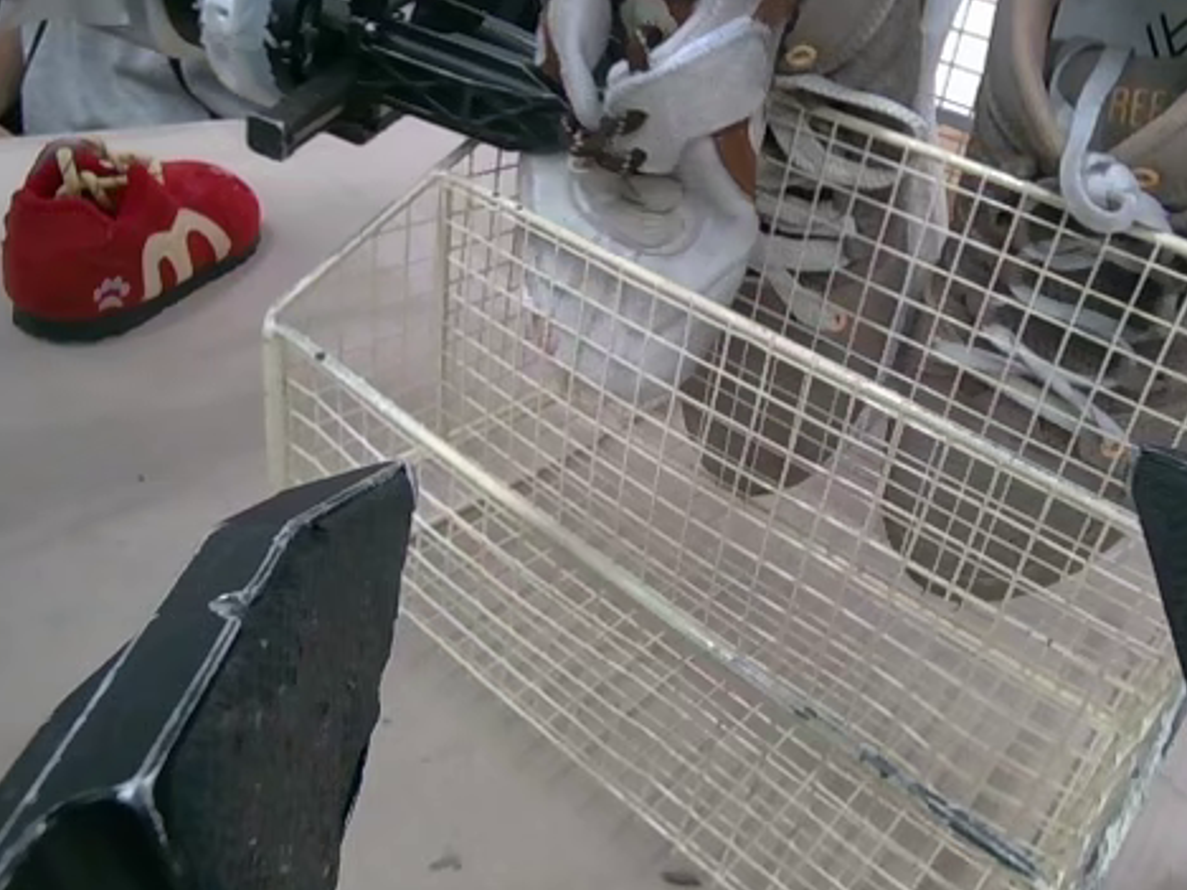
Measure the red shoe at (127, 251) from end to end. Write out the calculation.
True size ≈ 8.3 cm
Endpoints: (110, 336), (146, 157)
Size in the image = √((146 − 110)² + (336 − 157)²) = 183 px
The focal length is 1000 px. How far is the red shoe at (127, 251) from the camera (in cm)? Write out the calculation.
Distance = focal length × true size ÷ size in the image = 1000 × 8.3 ÷ 183 = 45.4 cm
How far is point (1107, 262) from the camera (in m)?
0.267
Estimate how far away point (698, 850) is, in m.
0.275
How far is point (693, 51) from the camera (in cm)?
23.5
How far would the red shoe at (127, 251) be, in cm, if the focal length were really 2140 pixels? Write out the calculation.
Distance = focal length × true size ÷ size in the image = 2140 × 8.3 ÷ 183 = 97.1 cm
